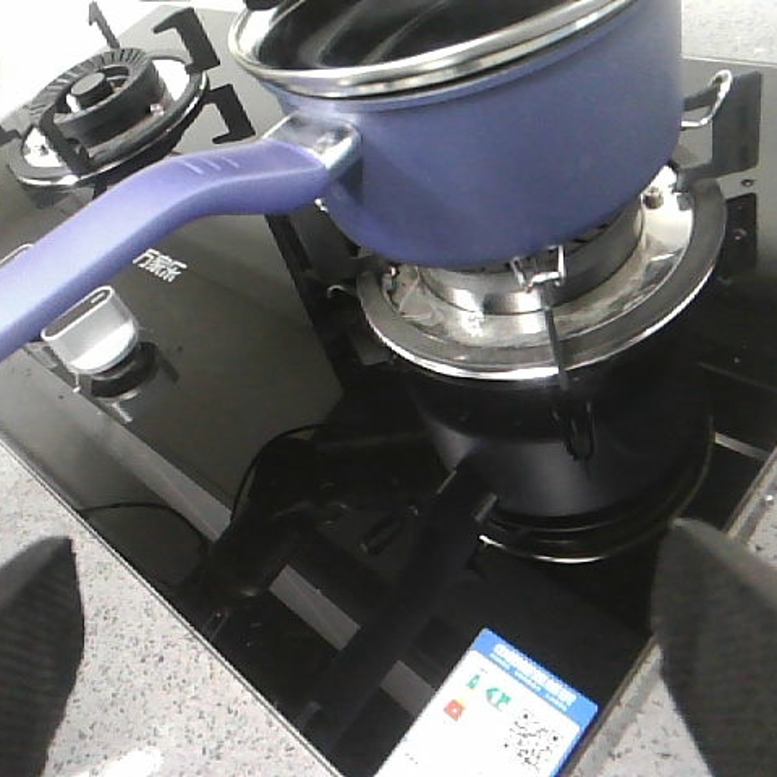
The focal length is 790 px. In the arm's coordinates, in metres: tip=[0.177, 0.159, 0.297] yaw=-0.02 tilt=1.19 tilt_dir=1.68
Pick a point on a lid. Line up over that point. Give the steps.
Lid: pixel (324, 39)
Going straight down, the gripper lands: below the picture
Gap right in the picture ≈ -0.018 m
Gap up in the picture ≈ 0.248 m
Picture right, in the arm's axes = (cos(yaw), sin(yaw)) = (cos(-0.02), sin(-0.02)) = (1.000, -0.020)
Picture up, in the arm's axes = (-sin(yaw), cos(yaw)) = (0.020, 1.000)
Move = gap right * picture right + gap up * picture up = -0.018 * (1.000, -0.020) + 0.248 * (0.020, 1.000) = (-0.013, 0.248) m
New position = tip + move = (0.177, 0.159) + (-0.013, 0.248) = (0.164, 0.407) m
Length of the move = sqrt((-0.013)^2 + 0.248^2) = 0.248 m
Lined up before the move (within 0.02 m)? 0.248 >= 0.02, so no
